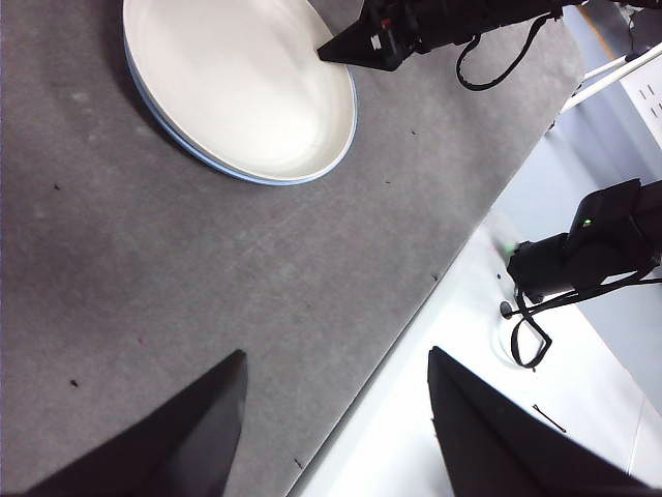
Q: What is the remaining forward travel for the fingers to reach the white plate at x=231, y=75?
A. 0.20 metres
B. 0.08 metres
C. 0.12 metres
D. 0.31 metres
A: D.
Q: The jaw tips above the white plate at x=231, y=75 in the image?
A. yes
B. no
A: B.
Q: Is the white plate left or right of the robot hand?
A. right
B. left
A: B.
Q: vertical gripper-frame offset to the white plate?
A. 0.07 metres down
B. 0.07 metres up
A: B.
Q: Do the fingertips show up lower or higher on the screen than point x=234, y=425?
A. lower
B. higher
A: B.
